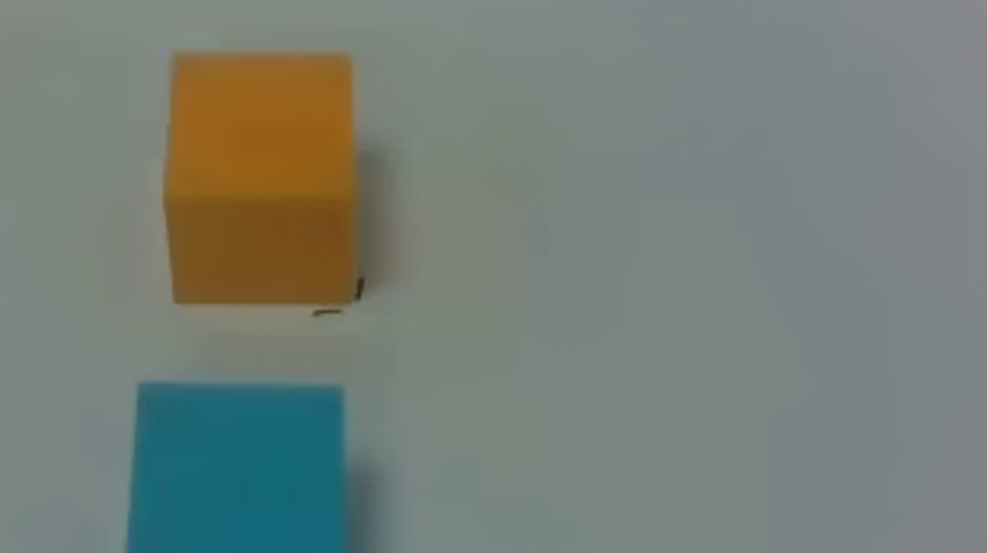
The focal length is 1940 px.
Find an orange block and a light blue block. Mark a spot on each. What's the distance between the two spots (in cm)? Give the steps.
Orange block: at (260, 174), depth ≈ 41.4 cm
Light blue block: at (241, 516), depth ≈ 36.8 cm
Difference in the image plane ≈ 6.9 cm
Depth difference = 41.4 - 36.8 = 4.6 cm
Straight-line distance = √(difference in the image plane² + depth difference²) = √(6.9² + 4.6²) = 8.3 cm
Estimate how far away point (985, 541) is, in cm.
40.9
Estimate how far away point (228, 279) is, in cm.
43.6
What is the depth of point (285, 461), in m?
0.375
